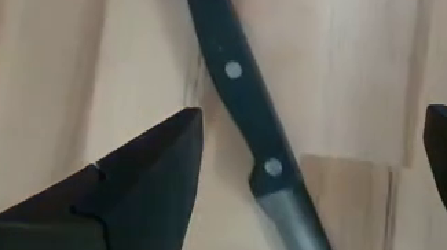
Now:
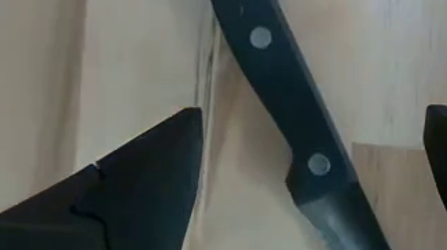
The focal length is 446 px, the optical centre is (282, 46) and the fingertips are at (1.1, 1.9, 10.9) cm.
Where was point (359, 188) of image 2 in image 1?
[304, 187]
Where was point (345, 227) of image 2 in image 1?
[294, 215]
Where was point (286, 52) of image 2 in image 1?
[252, 81]
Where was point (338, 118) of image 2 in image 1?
[290, 133]
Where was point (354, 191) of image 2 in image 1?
[300, 189]
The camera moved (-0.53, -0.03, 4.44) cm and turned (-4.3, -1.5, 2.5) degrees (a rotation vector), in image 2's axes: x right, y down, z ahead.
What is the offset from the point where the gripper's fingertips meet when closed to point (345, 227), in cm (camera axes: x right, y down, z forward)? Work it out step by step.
In image 1: (294, 215)
Lens distortion: small
Without the rotation = (294, 215) rotated by (4.3, 1.5, -2.5) degrees = (312, 177)
Disparity in y = 177 - 227 = -50 px
Pixels from centre = 177 - 46 = 131 px
Depth = (focal length · move down - pixels from centre · move ahead) / disparity = (446 · (-0.03) - 131 · 4.44) / (-50) = (-13.38 - 581.64) / (-50) = -595.02 / (-50) = 11.9 cm
Right of the camera = (x - centre x) · depth / focal length = (345 - 282) · 11.9 / 446 = 1.7 cm
Down from the camera = (y - centre y) · depth / focal length = (227 - 46) · 11.9 / 446 = 4.8 cm
Offset = (right, down, depth) - fingertips = (1.7, 4.8, 11.9) - (1.1, 1.9, 10.9) = (0.6, 2.9, 1.0) cm
If I closed now, would that point be between the fingertips? no
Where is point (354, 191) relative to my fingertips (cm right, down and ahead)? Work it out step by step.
In image 1: (300, 189)
Lens distortion: small
Without the rotation = (300, 189) rotated by (4.3, 1.5, -2.5) degrees = (317, 152)
Disparity in y = 152 - 191 = -39 px
Pixels from centre = 152 - 46 = 106 px
Depth = (focal length · move down - pixels from centre · move ahead) / disparity = (446 · (-0.03) - 106 · 4.44) / (-39) = (-13.38 - 470.64) / (-39) = -484.02 / (-39) = 12.4 cm
Right of the camera = (x - centre x) · depth / focal length = (354 - 282) · 12.4 / 446 = 2.0 cm
Down from the camera = (y - centre y) · depth / focal length = (191 - 46) · 12.4 / 446 = 4.0 cm
Offset = (right, down, depth) - fingertips = (2.0, 4.0, 12.4) - (1.1, 1.9, 10.9) = (0.9, 2.1, 1.5) cm
If I closed now, would that point be between the fingertips? no
